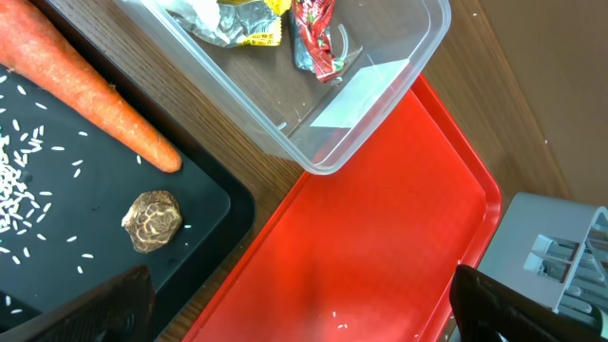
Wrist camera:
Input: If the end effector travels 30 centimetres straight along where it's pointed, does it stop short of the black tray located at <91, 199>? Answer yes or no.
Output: No.
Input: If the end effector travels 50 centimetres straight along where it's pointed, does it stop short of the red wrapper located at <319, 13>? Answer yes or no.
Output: No.
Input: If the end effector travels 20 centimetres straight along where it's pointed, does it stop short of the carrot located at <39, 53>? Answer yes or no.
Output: No.
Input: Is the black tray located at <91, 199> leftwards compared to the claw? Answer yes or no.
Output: Yes.
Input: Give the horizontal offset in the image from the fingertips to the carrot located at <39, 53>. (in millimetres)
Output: Left 154 millimetres.
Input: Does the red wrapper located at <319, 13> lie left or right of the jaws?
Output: Right.
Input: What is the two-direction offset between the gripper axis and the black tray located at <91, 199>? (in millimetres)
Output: Left 156 millimetres and down 44 millimetres.
